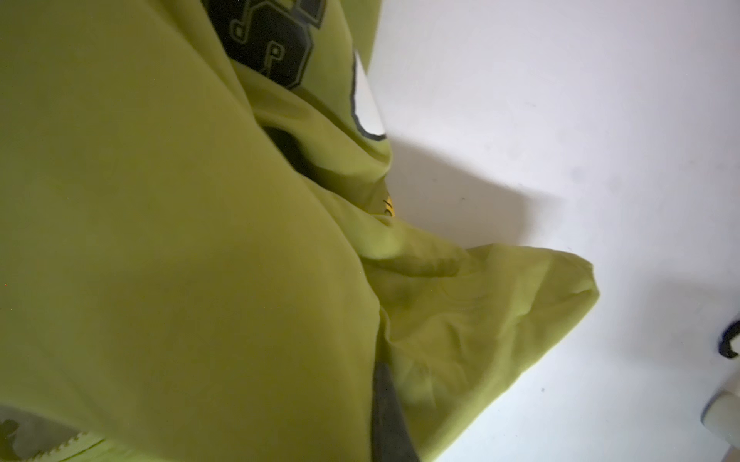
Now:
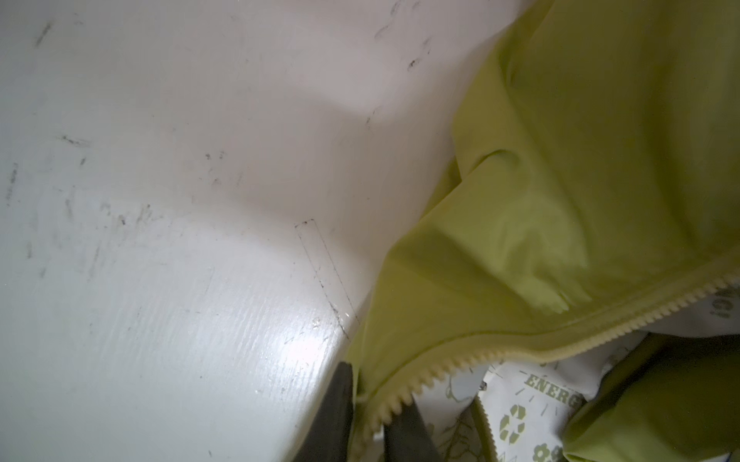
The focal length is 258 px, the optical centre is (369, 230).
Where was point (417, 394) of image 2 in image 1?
moved
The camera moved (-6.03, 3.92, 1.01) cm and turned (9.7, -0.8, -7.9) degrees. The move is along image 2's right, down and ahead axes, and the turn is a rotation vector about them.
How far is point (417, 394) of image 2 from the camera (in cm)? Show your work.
Match in image 1: it moved, so can't triangulate
Depth ≈ 7.2 cm
